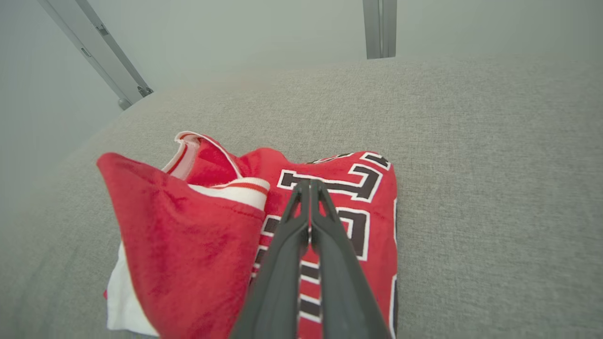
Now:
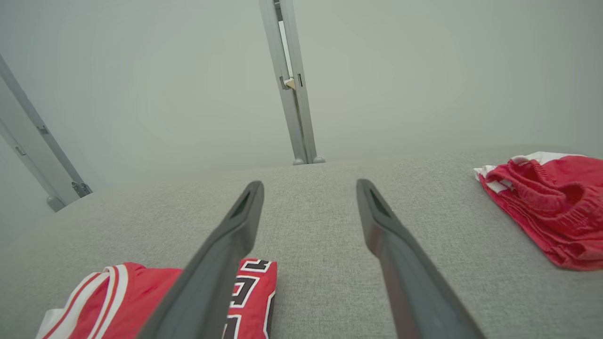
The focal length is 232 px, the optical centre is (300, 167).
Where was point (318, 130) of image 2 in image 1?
[405, 19]
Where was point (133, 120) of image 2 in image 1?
[185, 12]
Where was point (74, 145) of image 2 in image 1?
[133, 46]
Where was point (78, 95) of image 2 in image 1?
out of view
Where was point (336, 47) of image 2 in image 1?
out of view
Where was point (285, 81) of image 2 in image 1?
out of view
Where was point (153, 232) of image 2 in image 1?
[225, 124]
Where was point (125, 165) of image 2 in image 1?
[182, 67]
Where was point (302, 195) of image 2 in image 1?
[403, 87]
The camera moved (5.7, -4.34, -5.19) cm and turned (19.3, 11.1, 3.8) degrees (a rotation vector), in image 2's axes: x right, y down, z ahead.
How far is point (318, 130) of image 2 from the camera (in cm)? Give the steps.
Same point in image 1: (405, 19)
Lens distortion: small
Corrected for the turn = (405, 19) rotated by (-19.3, -11.1, -3.8) degrees = (339, 114)
Shift in x = 339 − 318 = 21 px
Pixels from centre = 339 − 300 = 39 px
Depth = (focal length × move right − pixels from centre × move ahead) / shift = (232 × 5.7 − 39 × (-5.19)) / 21 = (1322.4 − (-202.41)) / 21 = 1524.81 / 21 = 72.6 cm
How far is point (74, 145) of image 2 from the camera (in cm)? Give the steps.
Same point in image 1: (133, 46)
Lens distortion: too large to triangulate
Depth by eye ≈ 88.8 cm
